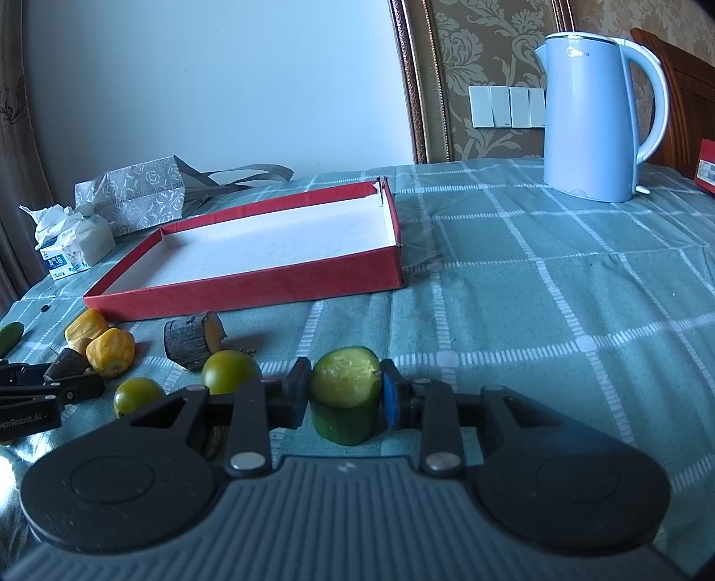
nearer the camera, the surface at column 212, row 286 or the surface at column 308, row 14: the surface at column 212, row 286
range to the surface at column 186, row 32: 59.4 cm
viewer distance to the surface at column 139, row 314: 26.4 cm
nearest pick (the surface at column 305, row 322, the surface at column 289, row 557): the surface at column 289, row 557
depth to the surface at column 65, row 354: 18.9 cm
